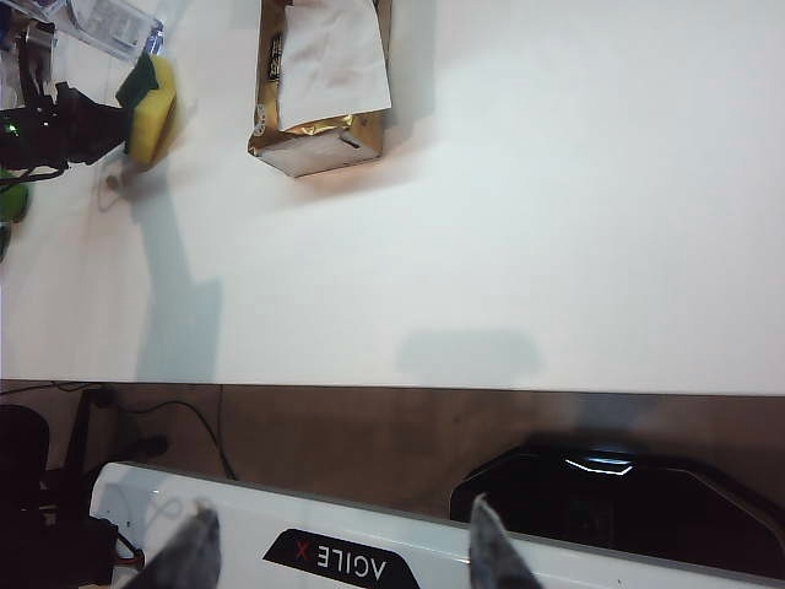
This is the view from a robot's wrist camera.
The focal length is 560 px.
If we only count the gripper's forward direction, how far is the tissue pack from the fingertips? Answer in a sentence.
Along the gripper's pointing direction, the tissue pack lies ahead of the fingertips by 0.344 metres.
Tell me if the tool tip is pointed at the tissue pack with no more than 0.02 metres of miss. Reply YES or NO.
NO
